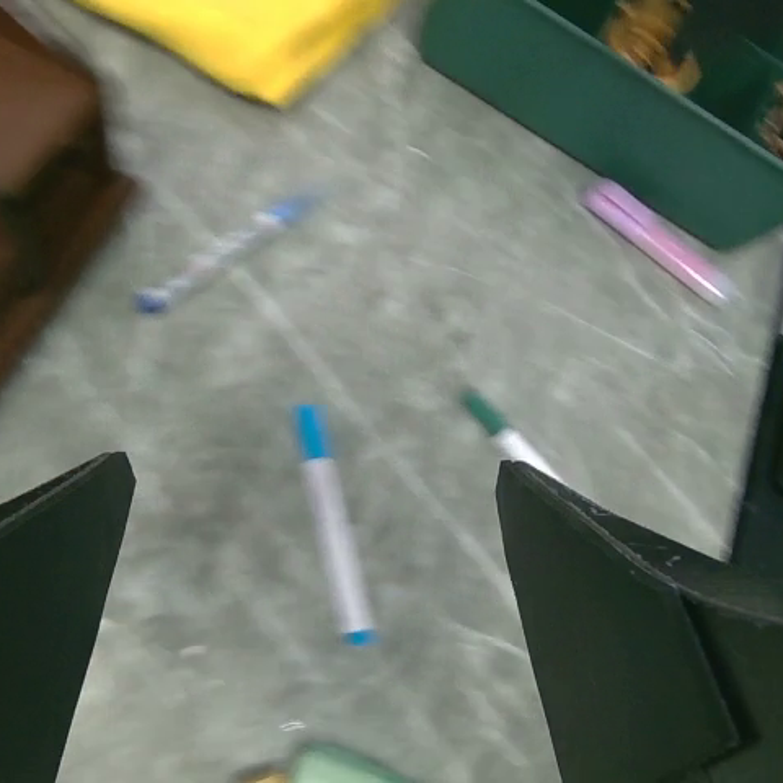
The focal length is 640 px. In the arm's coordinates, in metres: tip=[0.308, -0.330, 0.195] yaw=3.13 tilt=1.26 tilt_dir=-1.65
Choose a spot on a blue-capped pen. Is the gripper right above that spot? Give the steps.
Blue-capped pen: pixel (330, 530)
Going straight down, the gripper lands at: (243, 560)
Error right in the image ≈ 0.043 m
Error up in the image ≈ 0.016 m
Image right, in the arm's axes = (cos(yaw), sin(yaw)) = (cos(3.13), sin(3.13)) = (-1.000, 0.012)
Image up, in the arm's axes = (-sin(yaw), cos(yaw)) = (-0.012, -1.000)
Move = error right × image right + error up × image up = 0.043 × (-1.000, 0.012) + 0.016 × (-0.012, -1.000) = (-0.043, -0.015) m
Goal = tip + move = (0.308, -0.330) + (-0.043, -0.015) = (0.265, -0.345) m
Length of the move = √((-0.043)² + (-0.015)²) = 0.046 m
Lined up (within 0.02 m)? 0.046 ≥ 0.02, so no
